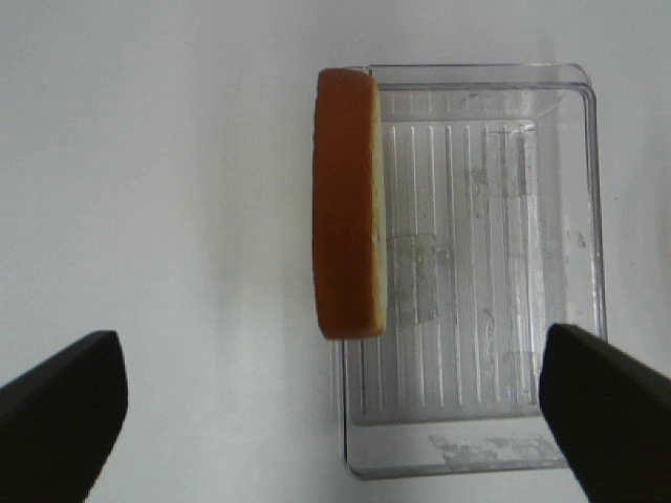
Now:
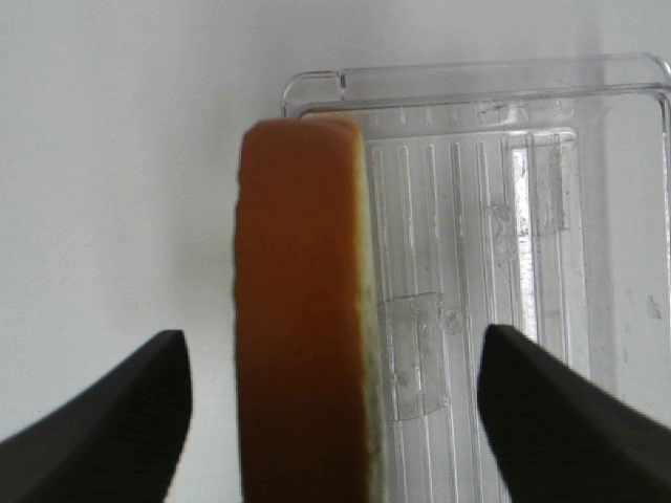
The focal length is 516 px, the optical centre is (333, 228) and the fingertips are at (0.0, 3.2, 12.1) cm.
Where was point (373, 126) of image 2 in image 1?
[390, 109]
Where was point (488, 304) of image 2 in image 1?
[468, 245]
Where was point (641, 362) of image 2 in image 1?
[575, 283]
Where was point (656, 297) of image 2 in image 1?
[583, 231]
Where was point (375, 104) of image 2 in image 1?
[391, 87]
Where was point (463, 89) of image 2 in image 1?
[453, 80]
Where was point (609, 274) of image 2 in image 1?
[556, 223]
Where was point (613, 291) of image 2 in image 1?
[561, 237]
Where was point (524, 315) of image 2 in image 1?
[495, 255]
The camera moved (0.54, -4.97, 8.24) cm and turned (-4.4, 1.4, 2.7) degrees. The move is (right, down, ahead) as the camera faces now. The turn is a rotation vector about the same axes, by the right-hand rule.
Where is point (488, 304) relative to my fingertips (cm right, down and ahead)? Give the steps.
Same point in image 1: (468, 245)
Lens distortion: small
With the camera's turn undone = (468, 245) rotated by (4.4, -1.4, -2.7) degrees = (454, 199)
Parallax in y = 199 - 304 = -105 px
Pixels from centre = 199 - 228 = -29 px
Depth = (focal length * move down - pixels from centre * move ahead) / parallax = (516 * (-4.97) - (-29) * 8.24) / (-105) = (-2564.52 - (-238.96)) / (-105) = -2325.56 / (-105) = 22.1 cm
Right of the camera = (x - centre x) * depth / focal length = (488 - 333) * 22.1 / 516 = 6.6 cm
Down from the camera = (y - centre y) * depth / focal length = (304 - 228) * 22.1 / 516 = 3.3 cm
Offset = (right, down, depth) - fingertips = (6.6, 3.3, 22.1) - (0.0, 3.2, 12.1) = (6.6, 0.1, 10.0) cm
Between the fingers? no
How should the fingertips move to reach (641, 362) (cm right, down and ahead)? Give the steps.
Same point in image 1: (575, 283)
Lens distortion: small
With the camera's turn undone = (575, 283) rotated by (4.4, -1.4, -2.7) degrees = (560, 232)
Parallax in y = 232 - 362 = -130 px
Pixels from centre = 232 - 228 = 4 px
Depth = (focal length * move down - pixels from centre * move ahead) / parallax = (516 * (-4.97) - 4 * 8.24) / (-130) = (-2564.52 - 32.96) / (-130) = -2597.48 / (-130) = 20.0 cm
Right of the camera: about 11.8 cm
Down from the camera: about 5.1 cm
Offset = (right, down, depth) - fingertips = (11.8, 5.1, 20.0) - (0.0, 3.2, 12.1) = (11.8, 1.9, 7.9) cm
Between the fingers? no
